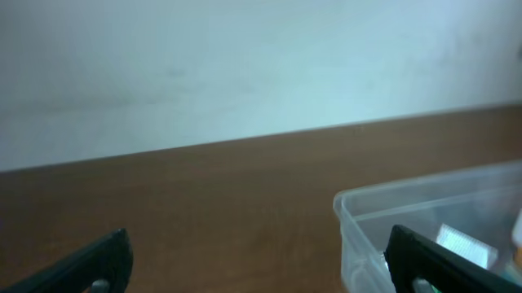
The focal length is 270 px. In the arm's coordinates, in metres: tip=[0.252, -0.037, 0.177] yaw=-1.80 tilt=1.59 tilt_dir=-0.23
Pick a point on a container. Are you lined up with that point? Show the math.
Container: pixel (468, 198)
Spot straight below the gripper: below the image
Error right in the image ≈ 0.227 m
Error up in the image ≈ 0.169 m
Image right, in the arm's axes = (cos(yaw), sin(yaw)) = (cos(-1.80), sin(-1.80)) = (-0.227, -0.974)
Image up, in the arm's axes = (-sin(yaw), cos(yaw)) = (0.974, -0.227)
Move = error right * image right + error up * image up = 0.227 * (-0.227, -0.974) + 0.169 * (0.974, -0.227) = (0.113, -0.259) m
New position = tip + move = (0.252, -0.037) + (0.113, -0.259) = (0.365, -0.296) m
Length of the move = sqrt(0.113^2 + (-0.259)^2) = 0.283 m
Lined up (within 0.02 m)? 0.283 >= 0.02, so no
